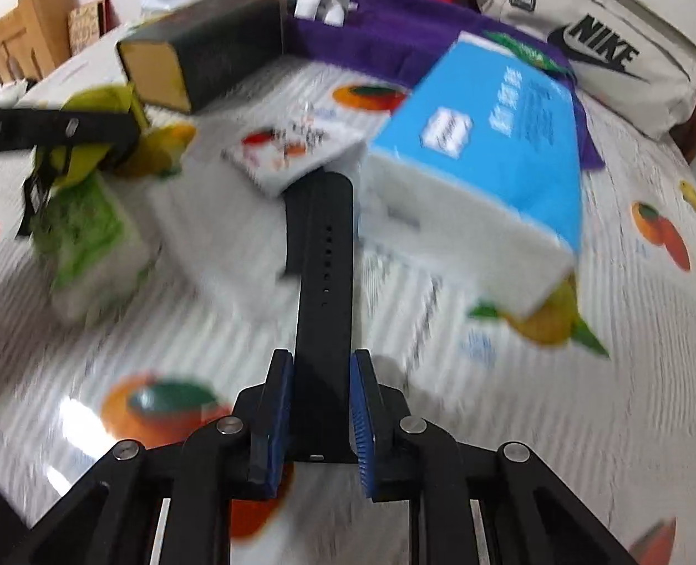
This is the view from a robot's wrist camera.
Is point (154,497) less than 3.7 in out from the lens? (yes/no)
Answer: Yes.
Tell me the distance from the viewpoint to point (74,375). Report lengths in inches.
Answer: The depth is 4 in.
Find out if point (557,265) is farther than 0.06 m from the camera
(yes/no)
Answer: Yes.
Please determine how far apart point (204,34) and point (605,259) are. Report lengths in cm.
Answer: It's about 30 cm.
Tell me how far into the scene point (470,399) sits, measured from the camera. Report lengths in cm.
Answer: It's 13 cm away.
